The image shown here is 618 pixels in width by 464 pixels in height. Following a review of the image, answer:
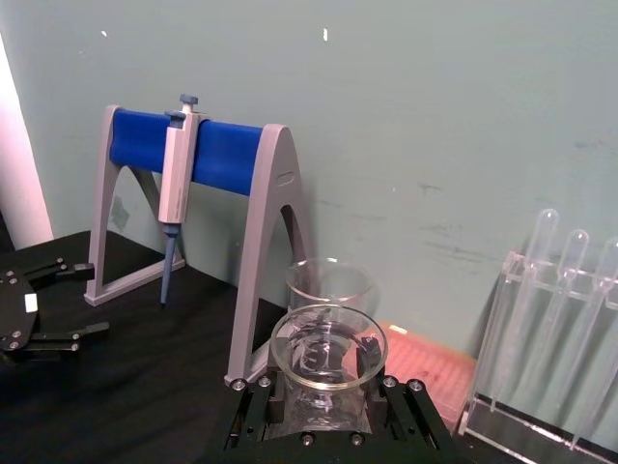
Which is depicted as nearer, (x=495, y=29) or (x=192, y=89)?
(x=495, y=29)

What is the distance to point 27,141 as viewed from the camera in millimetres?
883

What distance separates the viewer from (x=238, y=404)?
0.428 ft

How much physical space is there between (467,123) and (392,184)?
0.313 feet

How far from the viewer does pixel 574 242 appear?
1.050 ft

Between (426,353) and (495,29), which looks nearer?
(495,29)

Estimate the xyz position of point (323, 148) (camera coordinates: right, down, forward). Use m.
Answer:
(0.020, -0.097, 0.442)

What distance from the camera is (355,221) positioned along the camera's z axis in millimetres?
446

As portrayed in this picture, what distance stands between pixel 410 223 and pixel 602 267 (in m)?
0.168

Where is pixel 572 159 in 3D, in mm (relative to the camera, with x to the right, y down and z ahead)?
(216, -60, 307)

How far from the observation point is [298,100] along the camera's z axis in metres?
0.441

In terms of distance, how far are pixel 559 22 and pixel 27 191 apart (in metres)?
1.078

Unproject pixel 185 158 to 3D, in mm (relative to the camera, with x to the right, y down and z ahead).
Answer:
(-128, -79, 403)

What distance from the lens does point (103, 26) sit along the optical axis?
609mm

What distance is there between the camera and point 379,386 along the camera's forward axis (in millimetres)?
142

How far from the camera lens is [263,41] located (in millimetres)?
446

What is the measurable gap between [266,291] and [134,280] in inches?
8.30

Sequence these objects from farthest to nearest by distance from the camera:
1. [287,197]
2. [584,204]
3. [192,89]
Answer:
[192,89] → [287,197] → [584,204]

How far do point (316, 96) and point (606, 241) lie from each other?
0.309m

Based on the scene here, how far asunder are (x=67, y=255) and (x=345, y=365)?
0.680m

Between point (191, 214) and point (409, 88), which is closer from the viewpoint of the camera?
point (409, 88)

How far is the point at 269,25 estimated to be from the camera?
435 millimetres

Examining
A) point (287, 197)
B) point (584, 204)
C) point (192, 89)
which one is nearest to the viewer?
point (584, 204)
